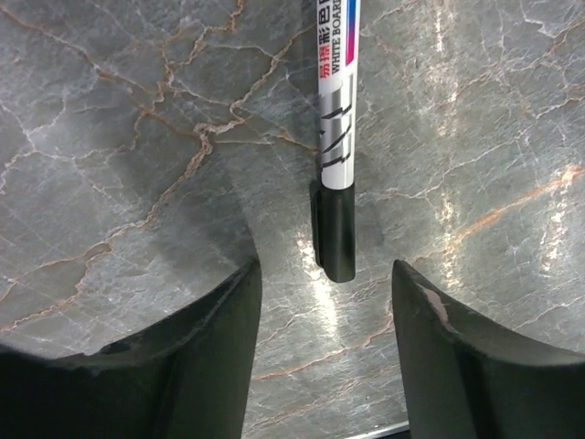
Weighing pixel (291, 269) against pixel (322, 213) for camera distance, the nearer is pixel (322, 213).
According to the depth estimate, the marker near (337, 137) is 11.2 cm from the camera.
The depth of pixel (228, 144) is 12.1 cm.
